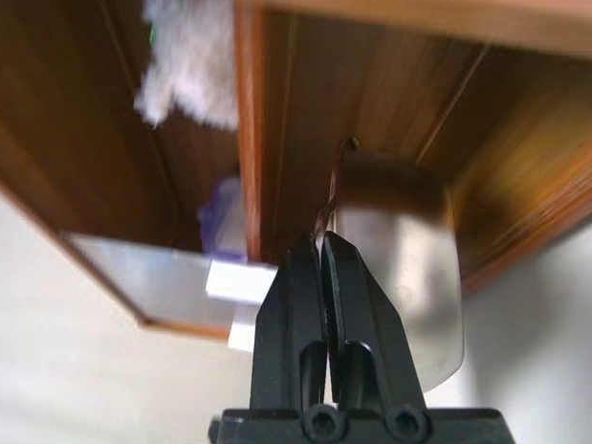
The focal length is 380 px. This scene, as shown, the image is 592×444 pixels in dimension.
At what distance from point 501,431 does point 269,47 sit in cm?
14.5

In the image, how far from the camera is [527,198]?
0.660 feet

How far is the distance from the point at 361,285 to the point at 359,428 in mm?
31

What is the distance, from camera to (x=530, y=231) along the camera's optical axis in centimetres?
19.8

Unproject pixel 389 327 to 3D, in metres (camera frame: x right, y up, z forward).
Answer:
(0.019, -0.021, 0.077)

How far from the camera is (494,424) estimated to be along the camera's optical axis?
0.06m

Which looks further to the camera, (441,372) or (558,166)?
(558,166)

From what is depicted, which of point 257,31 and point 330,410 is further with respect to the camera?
point 257,31

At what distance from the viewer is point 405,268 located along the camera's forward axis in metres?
0.12

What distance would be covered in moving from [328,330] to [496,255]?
183mm

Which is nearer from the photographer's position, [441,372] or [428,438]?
[428,438]

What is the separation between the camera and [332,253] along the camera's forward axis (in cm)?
9.5

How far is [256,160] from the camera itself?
0.20 metres

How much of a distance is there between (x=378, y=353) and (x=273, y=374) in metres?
0.02

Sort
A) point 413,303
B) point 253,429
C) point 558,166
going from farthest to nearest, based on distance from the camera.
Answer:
point 558,166 → point 413,303 → point 253,429

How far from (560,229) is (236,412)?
18.6 cm

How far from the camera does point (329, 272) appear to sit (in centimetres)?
9.0

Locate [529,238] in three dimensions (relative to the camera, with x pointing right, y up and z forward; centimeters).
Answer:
(12.3, -0.9, 19.9)

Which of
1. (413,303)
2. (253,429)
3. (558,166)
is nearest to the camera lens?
(253,429)

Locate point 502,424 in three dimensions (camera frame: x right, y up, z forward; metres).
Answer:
(0.034, -0.033, 0.062)

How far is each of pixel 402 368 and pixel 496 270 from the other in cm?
18.9

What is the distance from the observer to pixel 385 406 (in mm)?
66

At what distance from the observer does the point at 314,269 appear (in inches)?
3.53
